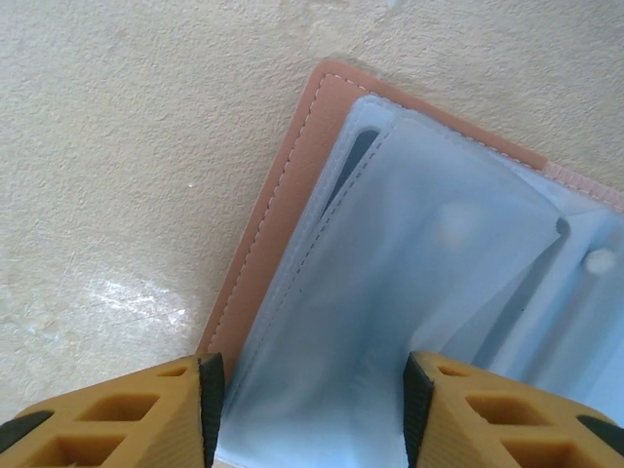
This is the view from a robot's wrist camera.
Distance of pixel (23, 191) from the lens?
approximately 9.9 centimeters
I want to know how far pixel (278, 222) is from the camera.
approximately 9.6 centimeters
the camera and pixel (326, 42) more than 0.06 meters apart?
yes
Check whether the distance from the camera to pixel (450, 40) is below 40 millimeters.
no
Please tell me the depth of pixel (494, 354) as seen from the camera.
approximately 9.2 centimeters
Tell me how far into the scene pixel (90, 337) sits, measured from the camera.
approximately 10.6 centimeters
